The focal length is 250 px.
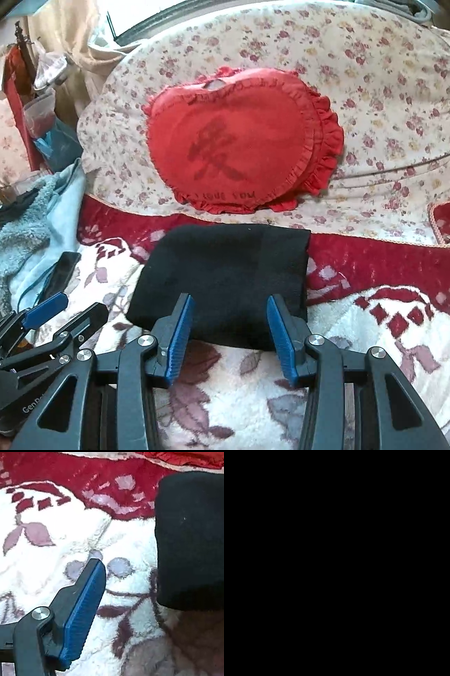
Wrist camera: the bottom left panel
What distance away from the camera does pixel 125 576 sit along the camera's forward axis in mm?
261

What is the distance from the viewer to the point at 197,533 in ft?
0.704

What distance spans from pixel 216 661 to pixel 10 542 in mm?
270

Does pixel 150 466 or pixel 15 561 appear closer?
pixel 15 561

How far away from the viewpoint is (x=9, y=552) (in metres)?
0.303

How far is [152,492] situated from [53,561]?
160mm

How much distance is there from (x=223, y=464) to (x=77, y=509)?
292 mm

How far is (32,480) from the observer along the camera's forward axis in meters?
0.386

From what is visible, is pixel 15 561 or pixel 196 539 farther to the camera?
pixel 15 561

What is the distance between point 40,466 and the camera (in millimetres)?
409

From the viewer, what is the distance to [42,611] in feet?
0.290

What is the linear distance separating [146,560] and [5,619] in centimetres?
16.9

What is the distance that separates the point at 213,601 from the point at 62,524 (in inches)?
7.86

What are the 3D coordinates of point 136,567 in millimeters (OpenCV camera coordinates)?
(25, 3, 265)

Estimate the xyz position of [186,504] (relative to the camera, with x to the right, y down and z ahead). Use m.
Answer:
(0.073, -0.058, 0.235)

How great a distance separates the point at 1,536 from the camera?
0.318 meters

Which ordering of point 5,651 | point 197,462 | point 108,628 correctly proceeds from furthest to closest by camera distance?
point 197,462
point 108,628
point 5,651

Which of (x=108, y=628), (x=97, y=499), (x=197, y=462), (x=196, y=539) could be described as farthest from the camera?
(x=197, y=462)

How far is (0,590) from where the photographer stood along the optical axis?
27.3cm

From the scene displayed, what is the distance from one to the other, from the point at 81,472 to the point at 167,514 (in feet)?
0.660

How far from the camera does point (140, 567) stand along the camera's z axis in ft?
0.864

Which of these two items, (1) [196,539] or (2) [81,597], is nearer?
(2) [81,597]

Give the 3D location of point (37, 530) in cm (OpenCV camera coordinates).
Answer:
(-9.7, -3.9, 31.4)
